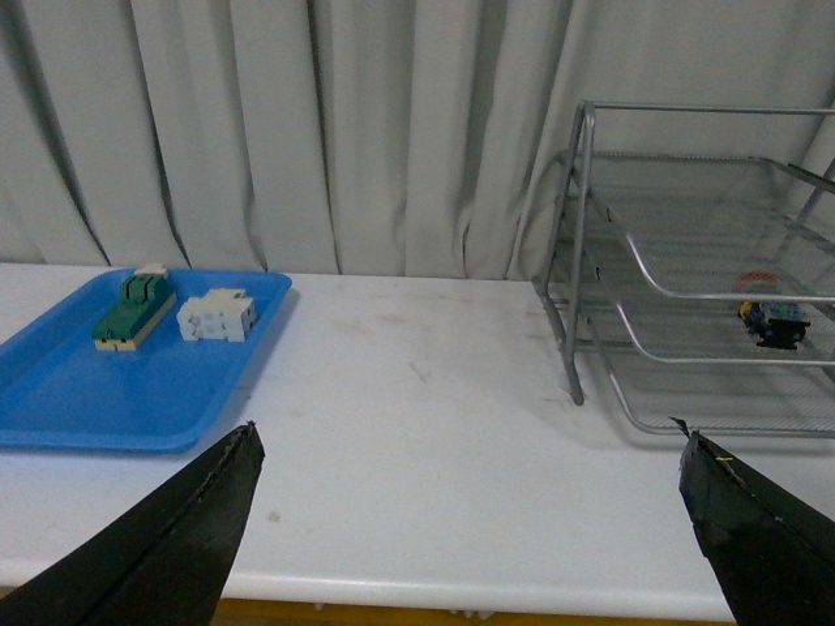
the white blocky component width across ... 8.6 centimetres
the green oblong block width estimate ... 5.4 centimetres
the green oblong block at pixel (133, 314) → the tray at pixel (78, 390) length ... 10.2 centimetres
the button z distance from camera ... 56.8 centimetres
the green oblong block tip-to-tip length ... 11.9 centimetres
